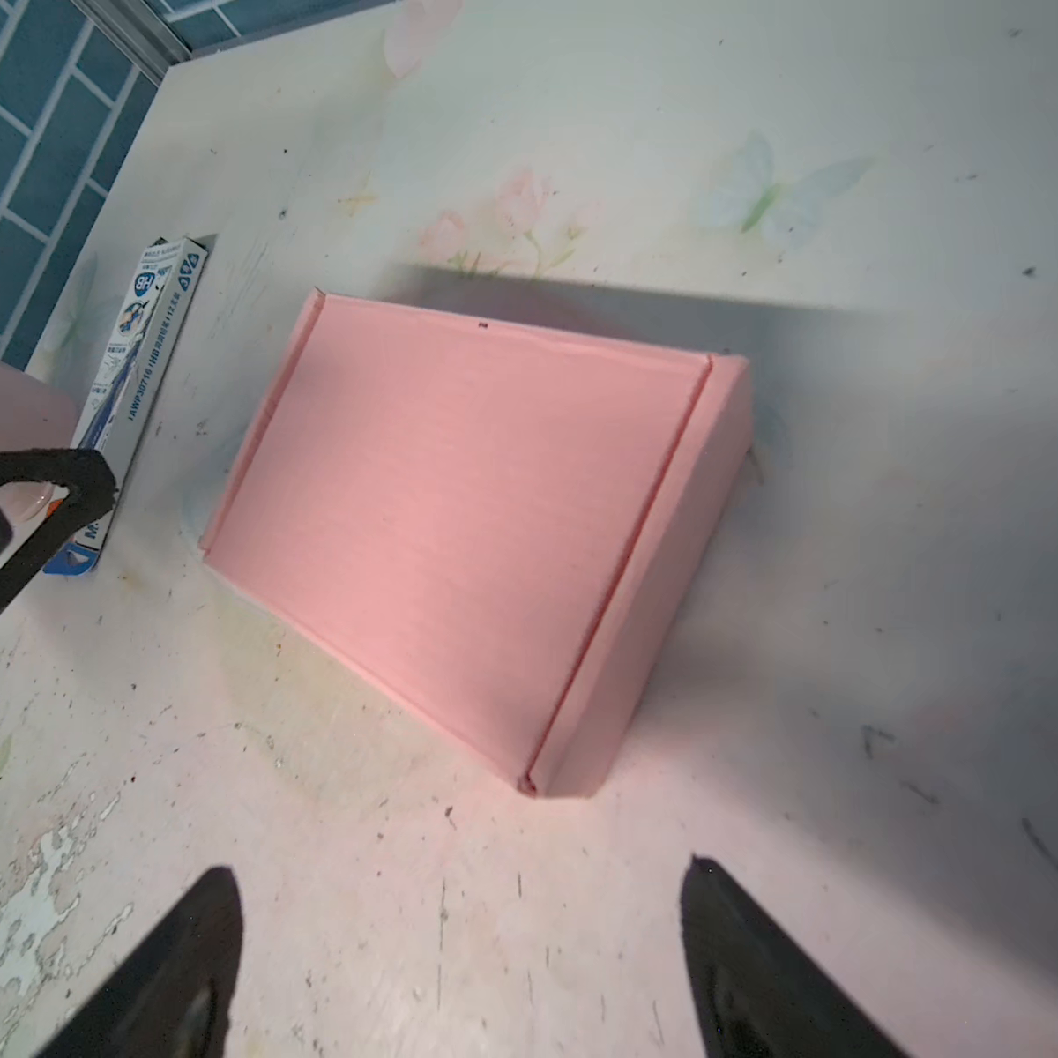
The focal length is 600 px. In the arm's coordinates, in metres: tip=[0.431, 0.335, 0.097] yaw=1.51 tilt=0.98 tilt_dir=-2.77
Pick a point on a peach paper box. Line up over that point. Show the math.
Peach paper box: at (474, 501)
Spot straight below the gripper: (608, 863)
Offset right in the picture ~ -0.013 m
Offset up in the picture ~ 0.084 m
Picture right, in the arm's axes = (cos(yaw), sin(yaw)) = (cos(1.51), sin(1.51)) = (0.061, 0.998)
Picture up, in the arm's axes = (-sin(yaw), cos(yaw)) = (-0.998, 0.061)
Move = offset right * picture right + offset up * picture up = -0.013 * (0.061, 0.998) + 0.084 * (-0.998, 0.061) = (-0.085, -0.008) m
New position = tip + move = (0.431, 0.335) + (-0.085, -0.008) = (0.346, 0.327) m
Length of the move = sqrt((-0.085)**2 + (-0.008)**2) = 0.085 m
Lined up to begin with (within 0.02 m)? 0.085 >= 0.02, so no
